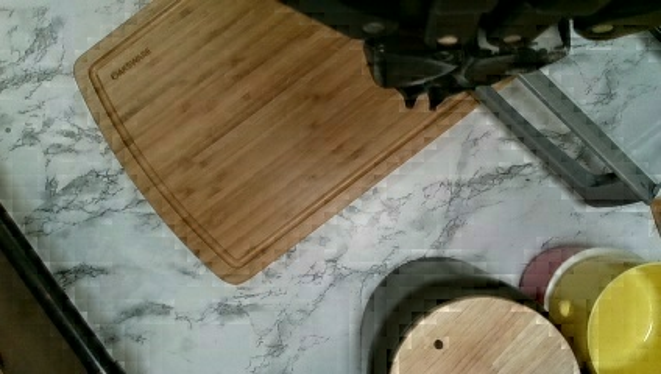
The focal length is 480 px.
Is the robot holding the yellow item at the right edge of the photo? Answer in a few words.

no, it isn't

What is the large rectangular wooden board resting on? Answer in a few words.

a marble-patterned countertop

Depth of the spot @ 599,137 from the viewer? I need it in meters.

Depth: 0.435 meters.

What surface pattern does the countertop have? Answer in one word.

marble

